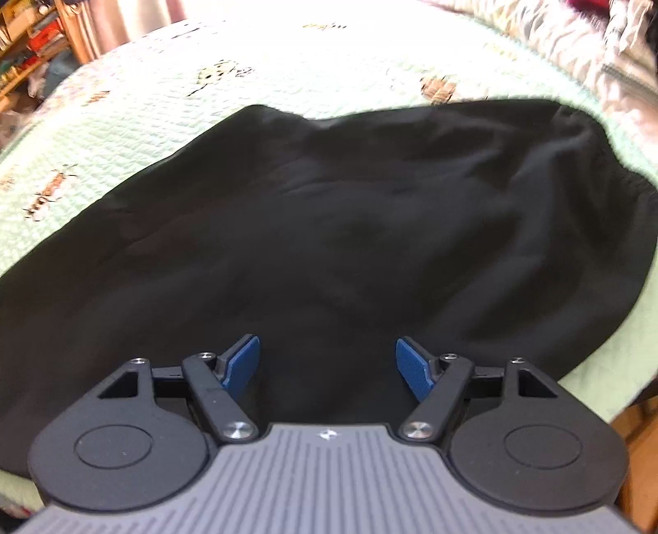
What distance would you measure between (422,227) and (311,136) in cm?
11.6

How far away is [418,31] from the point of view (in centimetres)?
45.4

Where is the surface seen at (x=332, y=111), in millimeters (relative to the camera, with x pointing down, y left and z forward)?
(-151, -3, 267)

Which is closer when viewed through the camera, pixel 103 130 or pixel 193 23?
pixel 103 130

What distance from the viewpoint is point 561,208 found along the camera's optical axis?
0.569ft

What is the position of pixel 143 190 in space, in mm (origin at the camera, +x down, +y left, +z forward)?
(-63, 147, 207)

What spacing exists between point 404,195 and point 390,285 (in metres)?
0.067

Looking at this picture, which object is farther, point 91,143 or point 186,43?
point 186,43

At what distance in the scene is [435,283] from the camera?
0.521 ft

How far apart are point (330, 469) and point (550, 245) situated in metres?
0.191

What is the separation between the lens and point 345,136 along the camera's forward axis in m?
0.221

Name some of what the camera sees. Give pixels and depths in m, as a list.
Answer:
- pale green quilt (122,118): 0.337 m
- black garment (330,231): 0.177 m

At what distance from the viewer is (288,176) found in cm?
20.5

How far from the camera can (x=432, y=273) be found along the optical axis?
0.528 ft

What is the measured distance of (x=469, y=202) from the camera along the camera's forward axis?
183 millimetres

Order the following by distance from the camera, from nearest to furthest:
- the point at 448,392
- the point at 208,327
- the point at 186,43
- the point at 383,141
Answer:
the point at 448,392
the point at 208,327
the point at 383,141
the point at 186,43

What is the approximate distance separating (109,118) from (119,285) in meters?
0.374

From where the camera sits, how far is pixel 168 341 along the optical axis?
0.450 ft
